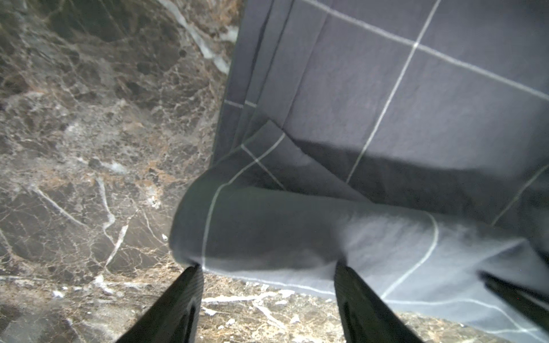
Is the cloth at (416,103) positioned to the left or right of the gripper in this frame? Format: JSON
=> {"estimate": "right"}
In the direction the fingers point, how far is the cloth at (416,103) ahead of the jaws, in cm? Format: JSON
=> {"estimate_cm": 3.0}
